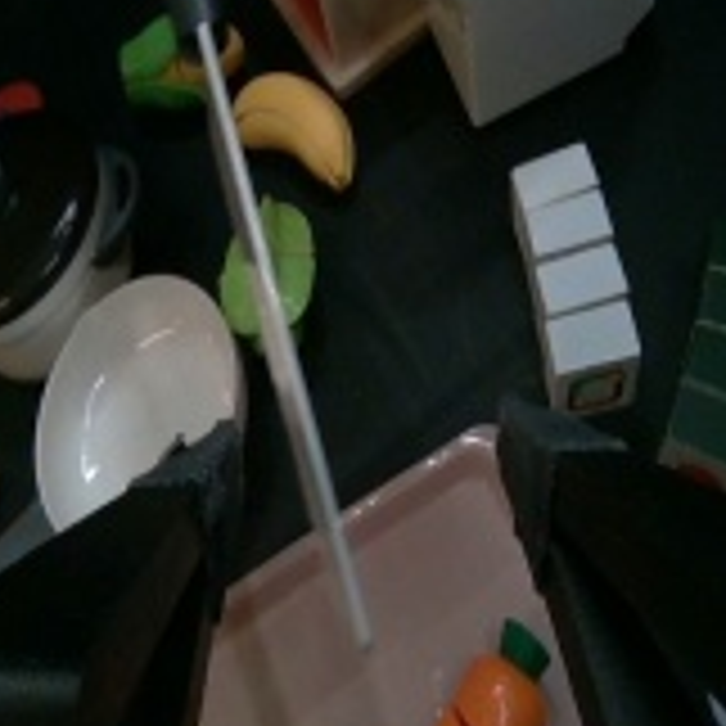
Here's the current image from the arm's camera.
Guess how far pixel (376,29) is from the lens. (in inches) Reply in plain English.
Pixel (376,29) sits 17.0 inches from the camera.
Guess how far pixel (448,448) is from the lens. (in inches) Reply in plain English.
Pixel (448,448) sits 13.2 inches from the camera.
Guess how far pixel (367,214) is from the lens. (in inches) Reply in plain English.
Pixel (367,214) sits 16.1 inches from the camera.
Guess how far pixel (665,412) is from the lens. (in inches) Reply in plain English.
Pixel (665,412) sits 12.9 inches from the camera.
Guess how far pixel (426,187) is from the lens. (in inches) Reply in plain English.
Pixel (426,187) sits 16.0 inches from the camera.
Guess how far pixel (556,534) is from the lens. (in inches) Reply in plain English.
Pixel (556,534) sits 4.9 inches from the camera.
